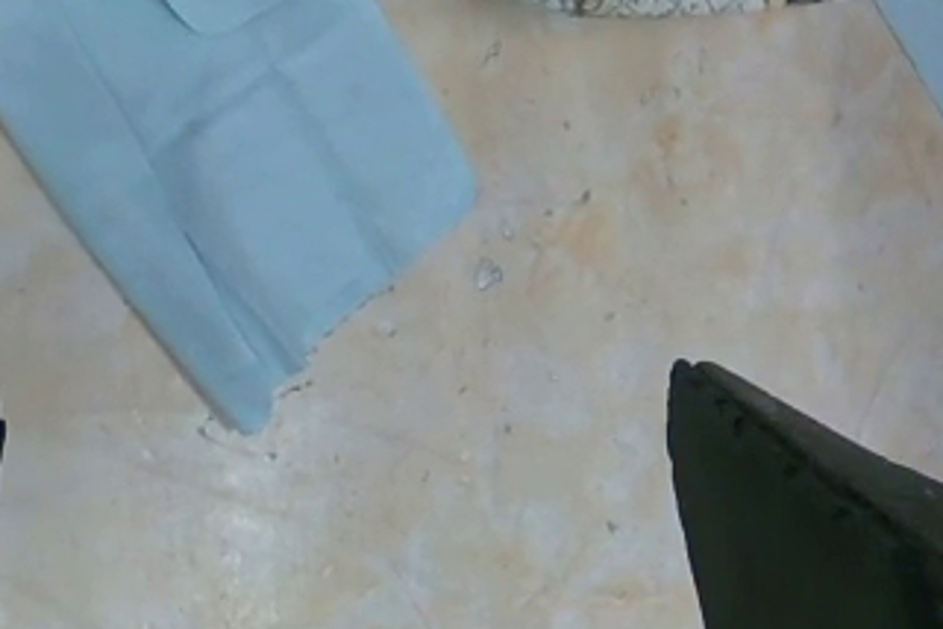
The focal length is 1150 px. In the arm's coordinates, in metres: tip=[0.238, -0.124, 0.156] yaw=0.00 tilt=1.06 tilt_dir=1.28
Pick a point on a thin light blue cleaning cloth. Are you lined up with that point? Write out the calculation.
Thin light blue cleaning cloth: pixel (204, 83)
Going straight down, the gripper lands at: (68, 385)
Error right in the image ≈ 0.032 m
Error up in the image ≈ 0.077 m
Image right, in the arm's axes = (cos(yaw), sin(yaw)) = (cos(0.00), sin(0.00)) = (1.000, 0.000)
Image up, in the arm's axes = (-sin(yaw), cos(yaw)) = (0.000, 1.000)
Move = error right × image right + error up × image up = 0.032 × (1.000, 0.000) + 0.077 × (0.000, 1.000) = (0.032, 0.077) m
Goal = tip + move = (0.238, -0.124) + (0.032, 0.077) = (0.270, -0.047) m
Distance to move = √(0.032² + 0.077²) = 0.083 m
Lined up (within 0.02 m)? 0.083 ≥ 0.02, so no
